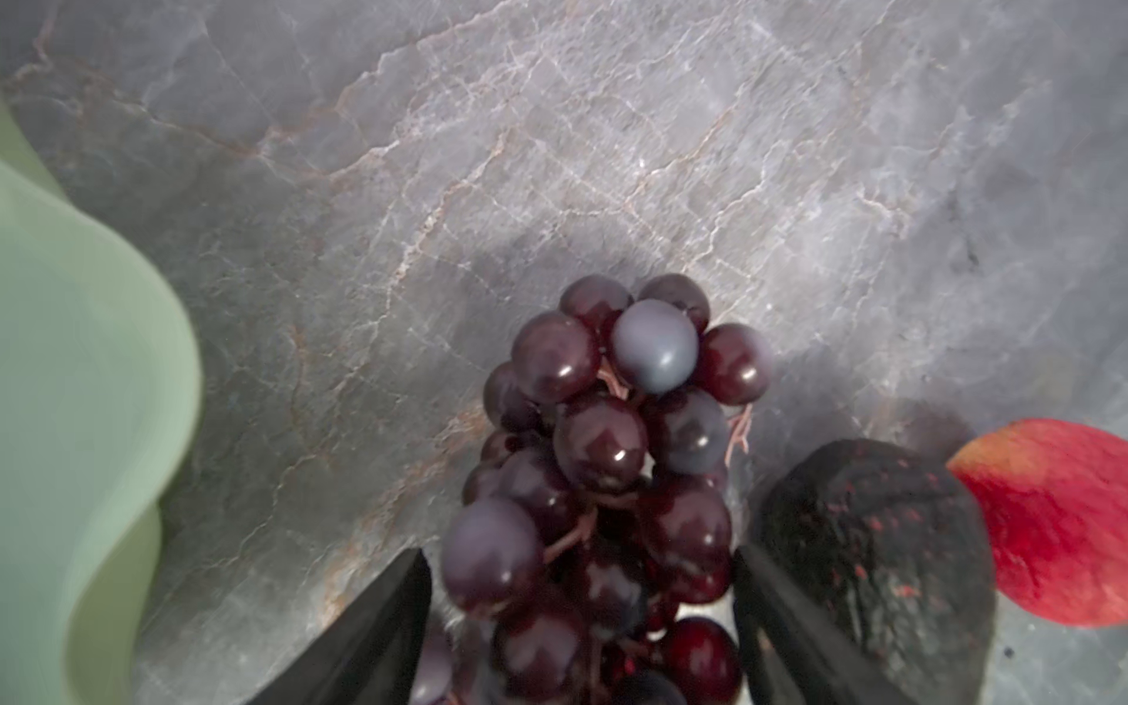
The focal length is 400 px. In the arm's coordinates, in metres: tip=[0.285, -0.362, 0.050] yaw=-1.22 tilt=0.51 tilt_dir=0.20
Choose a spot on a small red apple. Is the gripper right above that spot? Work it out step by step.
Small red apple: pixel (1036, 500)
Spot straight below the gripper: (564, 576)
Gap right in the image ~ 0.128 m
Gap up in the image ~ 0.012 m
Image right, in the arm's axes = (cos(yaw), sin(yaw)) = (cos(-1.22), sin(-1.22)) = (0.344, -0.939)
Image up, in the arm's axes = (-sin(yaw), cos(yaw)) = (0.939, 0.344)
Move = gap right * image right + gap up * image up = 0.128 * (0.344, -0.939) + 0.012 * (0.939, 0.344) = (0.055, -0.116) m
Target = tip + move = (0.285, -0.362) + (0.055, -0.116) = (0.340, -0.478) m
Length of the move = sqrt(0.055**2 + (-0.116)**2) = 0.128 m
Lined up (within 0.02 m)? 0.128 >= 0.02, so no
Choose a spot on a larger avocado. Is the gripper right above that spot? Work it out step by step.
Larger avocado: pixel (871, 522)
Spot straight below the gripper: (564, 576)
Gap right in the image ~ 0.073 m
Gap up in the image ~ 0.011 m
Image right, in the arm's axes = (cos(yaw), sin(yaw)) = (cos(-1.22), sin(-1.22)) = (0.344, -0.939)
Image up, in the arm's axes = (-sin(yaw), cos(yaw)) = (0.939, 0.344)
Move = gap right * image right + gap up * image up = 0.073 * (0.344, -0.939) + 0.011 * (0.939, 0.344) = (0.035, -0.065) m
Target = tip + move = (0.285, -0.362) + (0.035, -0.065) = (0.320, -0.427) m
Length of the move = sqrt(0.035**2 + (-0.065)**2) = 0.074 m
Lined up (within 0.02 m)? 0.074 >= 0.02, so no
